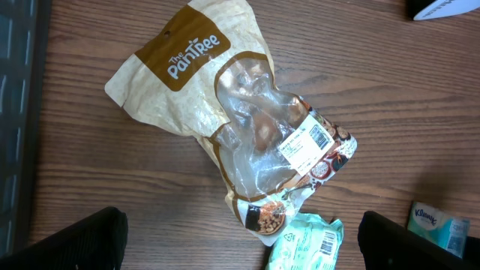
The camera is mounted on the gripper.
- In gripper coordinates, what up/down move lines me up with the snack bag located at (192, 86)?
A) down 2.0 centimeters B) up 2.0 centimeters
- B
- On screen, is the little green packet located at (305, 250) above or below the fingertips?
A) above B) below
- B
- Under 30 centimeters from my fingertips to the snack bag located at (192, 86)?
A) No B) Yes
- B
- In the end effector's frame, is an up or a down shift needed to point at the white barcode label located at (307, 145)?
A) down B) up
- A
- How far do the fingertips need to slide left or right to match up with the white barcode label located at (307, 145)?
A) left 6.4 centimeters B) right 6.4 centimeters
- B
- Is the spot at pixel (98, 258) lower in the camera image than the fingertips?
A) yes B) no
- A
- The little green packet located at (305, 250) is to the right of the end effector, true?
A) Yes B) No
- A
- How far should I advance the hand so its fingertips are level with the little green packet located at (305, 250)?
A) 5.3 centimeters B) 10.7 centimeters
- B
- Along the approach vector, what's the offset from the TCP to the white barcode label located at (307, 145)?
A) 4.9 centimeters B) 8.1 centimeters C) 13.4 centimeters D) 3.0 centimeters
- C
